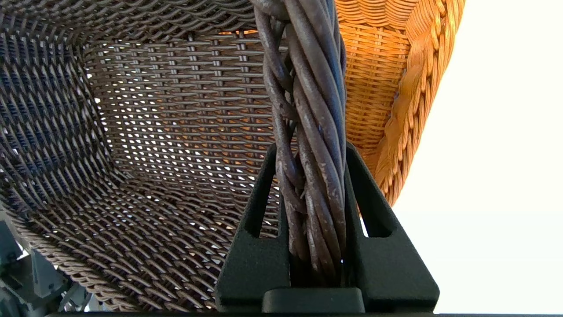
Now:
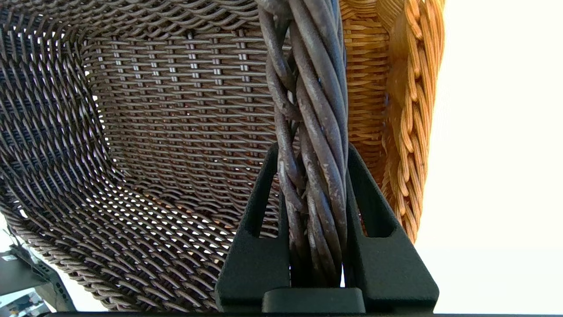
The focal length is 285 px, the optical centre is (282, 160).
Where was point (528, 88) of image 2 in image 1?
[493, 113]
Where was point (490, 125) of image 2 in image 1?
[461, 135]
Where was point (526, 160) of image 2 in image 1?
[480, 166]
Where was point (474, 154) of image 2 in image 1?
[444, 155]
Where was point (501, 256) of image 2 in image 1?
[446, 240]
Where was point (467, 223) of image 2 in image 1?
[427, 209]
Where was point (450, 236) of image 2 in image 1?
[412, 218]
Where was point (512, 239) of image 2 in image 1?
[456, 227]
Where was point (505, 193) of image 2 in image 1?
[460, 190]
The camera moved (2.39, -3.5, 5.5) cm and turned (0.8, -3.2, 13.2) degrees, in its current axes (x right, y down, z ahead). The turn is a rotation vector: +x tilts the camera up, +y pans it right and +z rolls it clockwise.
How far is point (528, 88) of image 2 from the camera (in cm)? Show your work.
In image 1: (493, 113)
Lens distortion: small
Corrected for the turn = (493, 113) rotated by (-0.8, 3.2, -13.2) degrees = (501, 64)
Parallax in x = 501 - 528 = -27 px
Pixels from centre = 501 - 282 = 219 px
Depth = (focal length * move right - pixels from centre * move ahead) / parallax = (285 * 2.39 - 219 * 5.5) / (-27) = (681.15 - 1204.5) / (-27) = -523.35 / (-27) = 19.4 cm
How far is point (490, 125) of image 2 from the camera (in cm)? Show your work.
In image 1: (461, 135)
Lens distortion: small
Corrected for the turn = (461, 135) rotated by (-0.8, 3.2, -13.2) degrees = (473, 95)
Parallax in y = 95 - 125 = -30 px
Pixels from centre = 95 - 160 = -65 px
Depth = (focal length * move down - pixels from centre * move ahead) / parallax = (285 * (-3.5) - (-65) * 5.5) / (-30) = (-997.5 - (-357.5)) / (-30) = -640 / (-30) = 21.3 cm
